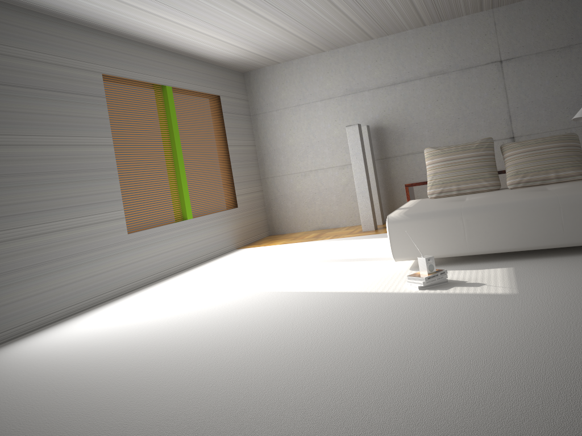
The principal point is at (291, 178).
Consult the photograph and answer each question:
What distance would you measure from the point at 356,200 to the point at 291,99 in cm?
220

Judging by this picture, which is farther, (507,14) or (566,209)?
(507,14)

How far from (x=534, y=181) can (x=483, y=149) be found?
2.29 ft

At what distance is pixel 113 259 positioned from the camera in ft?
18.7

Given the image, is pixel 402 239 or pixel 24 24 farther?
pixel 24 24

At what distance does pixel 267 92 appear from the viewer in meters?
9.40

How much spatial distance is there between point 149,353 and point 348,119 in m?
6.23

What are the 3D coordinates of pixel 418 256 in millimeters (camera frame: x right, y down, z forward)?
(1169, 720, 4605)

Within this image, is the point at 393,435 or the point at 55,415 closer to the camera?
the point at 393,435

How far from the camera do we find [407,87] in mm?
8448

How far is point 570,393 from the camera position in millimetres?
1979

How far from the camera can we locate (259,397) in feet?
7.89

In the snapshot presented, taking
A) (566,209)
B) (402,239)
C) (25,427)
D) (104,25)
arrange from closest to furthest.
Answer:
(25,427) < (566,209) < (402,239) < (104,25)

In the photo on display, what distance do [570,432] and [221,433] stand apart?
1.33 m

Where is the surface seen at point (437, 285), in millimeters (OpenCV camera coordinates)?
(1148, 845, 3925)

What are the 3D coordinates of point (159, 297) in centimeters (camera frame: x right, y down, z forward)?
(-138, 125, 527)

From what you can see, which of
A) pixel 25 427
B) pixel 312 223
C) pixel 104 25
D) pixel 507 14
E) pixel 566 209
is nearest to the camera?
pixel 25 427

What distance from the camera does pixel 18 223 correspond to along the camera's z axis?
15.2 feet

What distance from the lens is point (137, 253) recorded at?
606 cm

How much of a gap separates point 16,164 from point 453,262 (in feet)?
13.7

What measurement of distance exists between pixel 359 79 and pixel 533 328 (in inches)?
258

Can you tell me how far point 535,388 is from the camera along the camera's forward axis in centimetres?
206

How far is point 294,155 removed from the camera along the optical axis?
9271 mm
